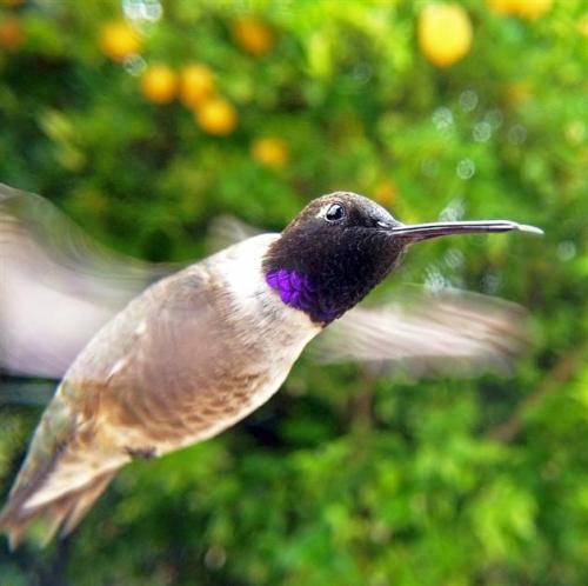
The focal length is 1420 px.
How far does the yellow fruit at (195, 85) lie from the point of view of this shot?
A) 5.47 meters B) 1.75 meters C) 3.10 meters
B
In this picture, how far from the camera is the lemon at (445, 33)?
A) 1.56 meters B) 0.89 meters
A
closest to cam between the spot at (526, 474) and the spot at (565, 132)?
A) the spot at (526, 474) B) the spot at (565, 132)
B
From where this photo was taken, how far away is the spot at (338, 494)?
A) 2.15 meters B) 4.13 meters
A
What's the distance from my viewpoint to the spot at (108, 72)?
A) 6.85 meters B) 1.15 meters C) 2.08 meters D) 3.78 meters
C
